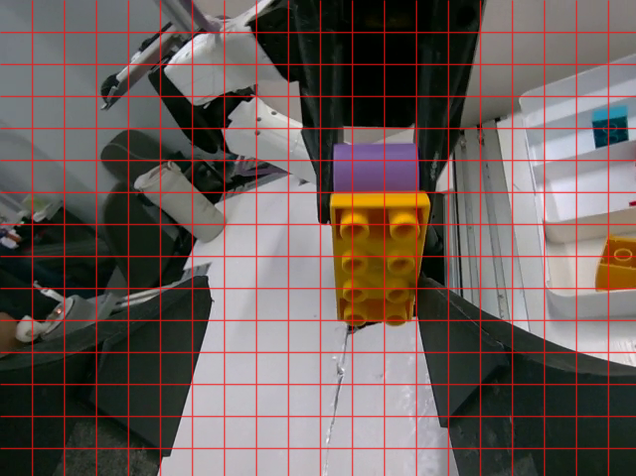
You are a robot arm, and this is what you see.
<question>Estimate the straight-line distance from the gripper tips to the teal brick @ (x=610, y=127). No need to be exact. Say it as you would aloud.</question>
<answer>Eighteen inches.</answer>
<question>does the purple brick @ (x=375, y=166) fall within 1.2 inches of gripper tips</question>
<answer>No.</answer>
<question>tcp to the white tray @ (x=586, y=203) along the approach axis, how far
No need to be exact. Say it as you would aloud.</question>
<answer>Nine inches.</answer>
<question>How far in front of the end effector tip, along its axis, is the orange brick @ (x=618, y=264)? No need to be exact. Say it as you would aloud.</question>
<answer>Five inches.</answer>
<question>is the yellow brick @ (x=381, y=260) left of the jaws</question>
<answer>No.</answer>
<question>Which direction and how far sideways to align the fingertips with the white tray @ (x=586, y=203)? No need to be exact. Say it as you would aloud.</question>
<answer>Right by twelve inches.</answer>
